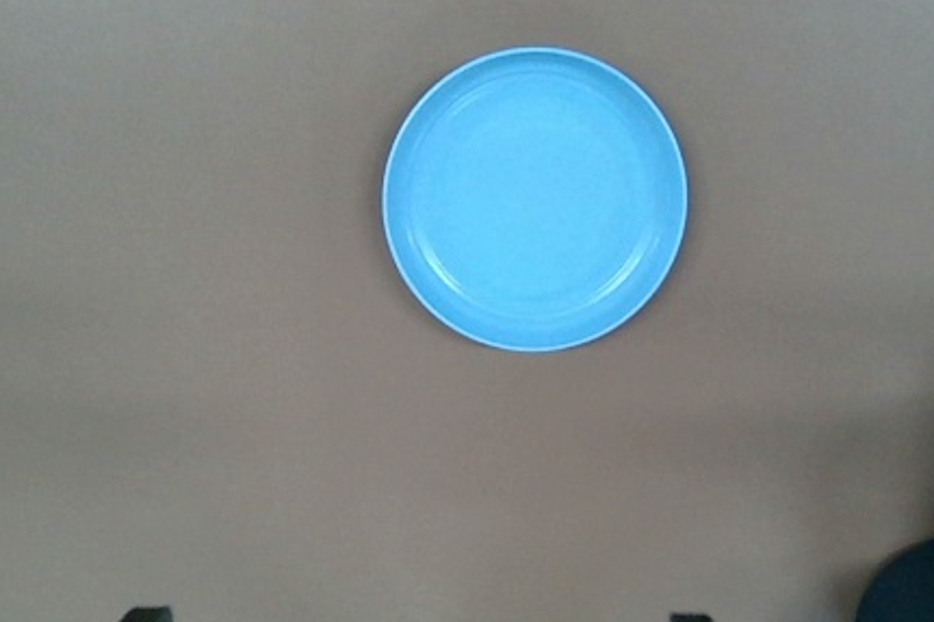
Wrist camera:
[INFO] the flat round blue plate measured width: 20 cm
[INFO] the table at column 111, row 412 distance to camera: 62 cm
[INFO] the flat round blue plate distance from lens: 56 cm
